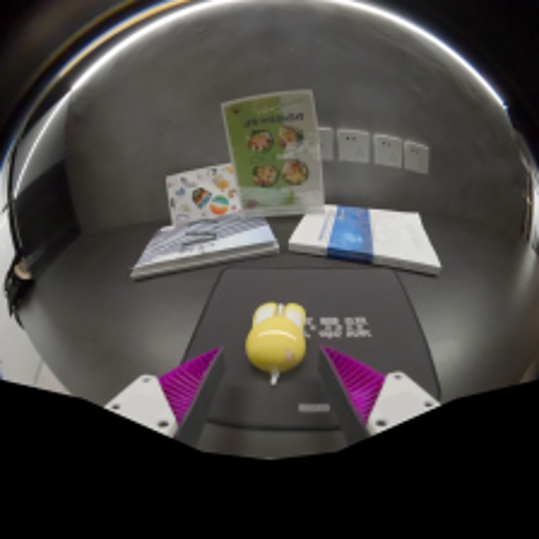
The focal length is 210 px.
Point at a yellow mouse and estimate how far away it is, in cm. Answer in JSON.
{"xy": [275, 340], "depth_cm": 18.4}
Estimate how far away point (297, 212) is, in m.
0.505
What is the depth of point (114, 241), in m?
0.548
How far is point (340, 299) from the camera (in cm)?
27.8
